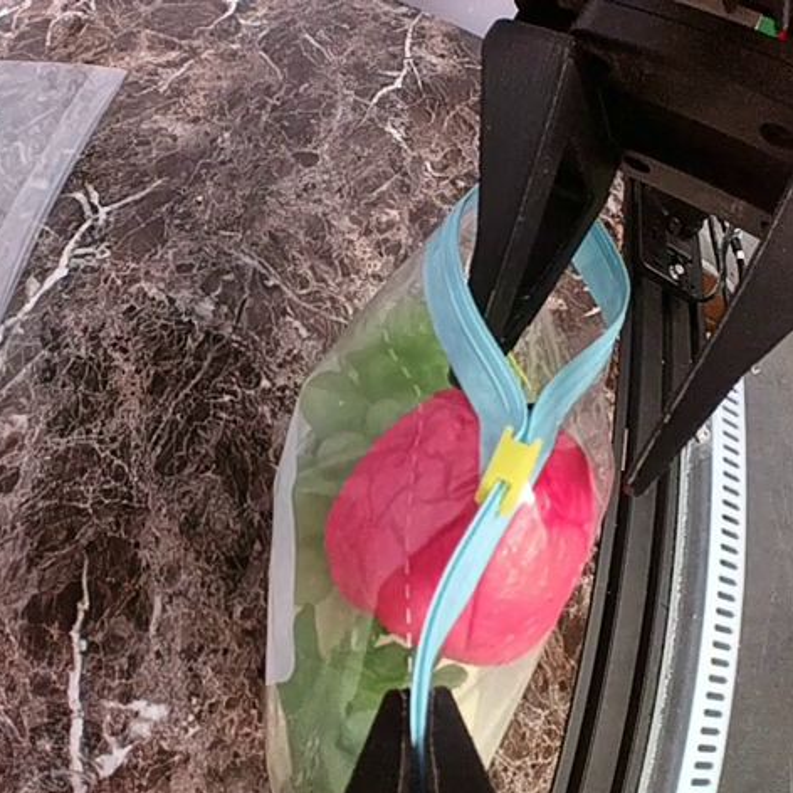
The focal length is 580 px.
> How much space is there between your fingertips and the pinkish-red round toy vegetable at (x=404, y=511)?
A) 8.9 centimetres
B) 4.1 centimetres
B
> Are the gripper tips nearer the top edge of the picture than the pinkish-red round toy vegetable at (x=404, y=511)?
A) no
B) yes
A
